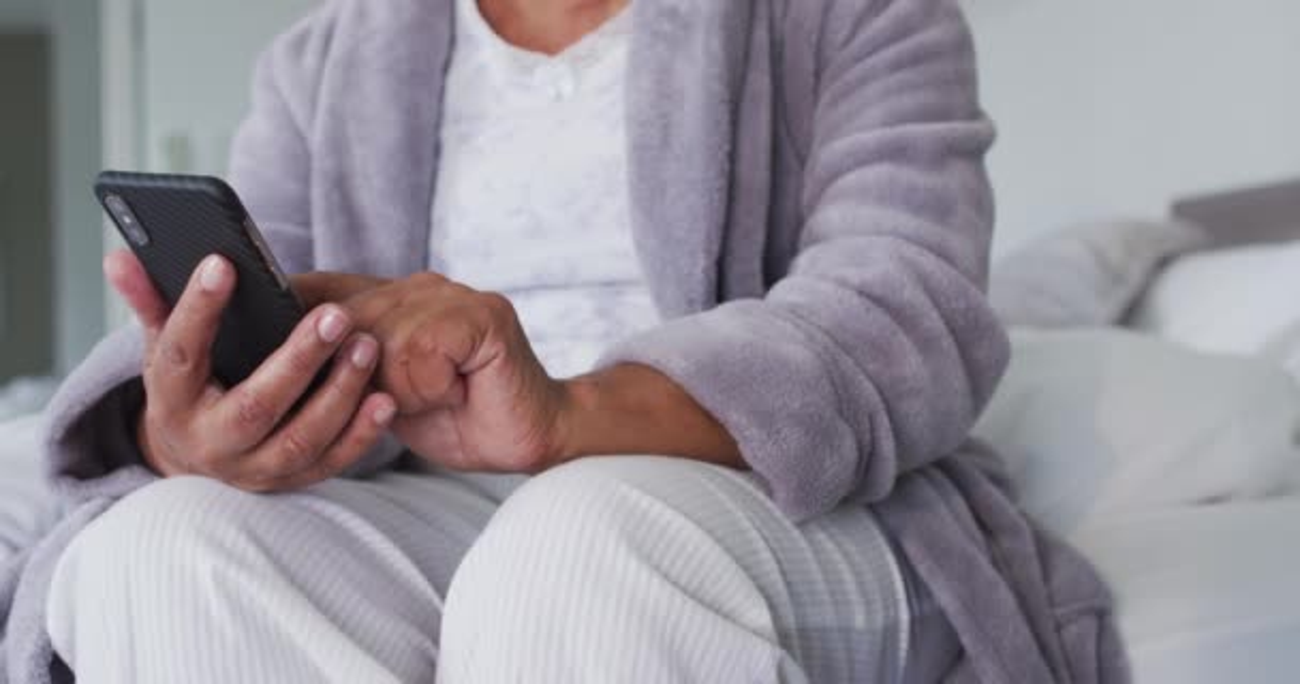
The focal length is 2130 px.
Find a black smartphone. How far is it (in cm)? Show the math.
Pixel: (197, 236)
Endpoints: (120, 172), (279, 347)
Size in the image = √((279 - 120)² + (347 - 172)²) = 236 px
Actual size ≈ 12.5 cm
Distance = focal length · actual size / size in the image = 2130 · 12.5 / 236 = 112.8 cm
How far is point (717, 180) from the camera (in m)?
1.431
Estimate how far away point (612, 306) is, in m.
1.486
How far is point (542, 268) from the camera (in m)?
1.497
